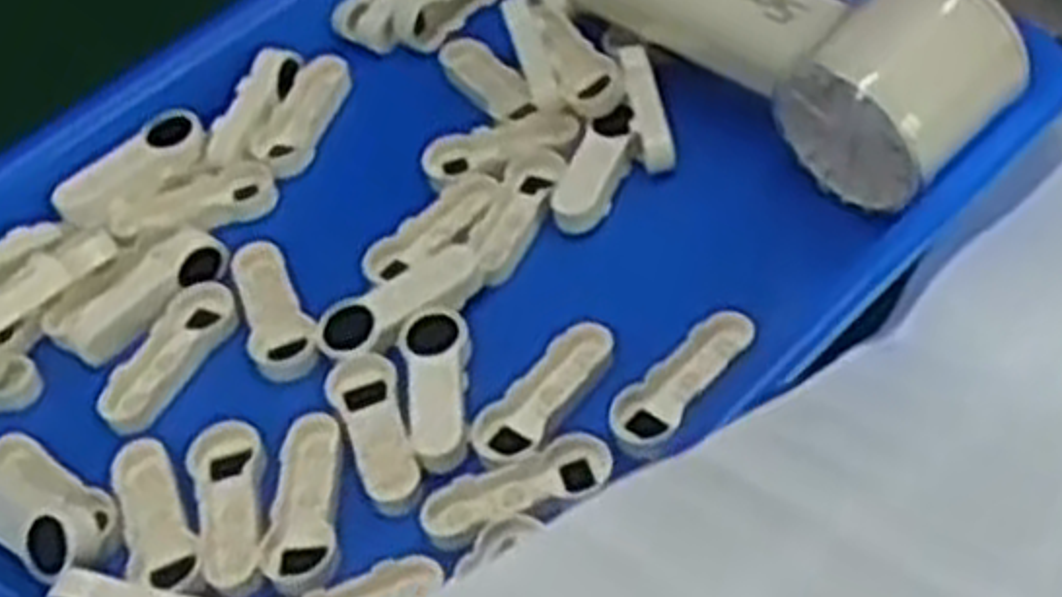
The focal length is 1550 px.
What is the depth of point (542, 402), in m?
0.428
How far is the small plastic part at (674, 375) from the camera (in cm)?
42.9
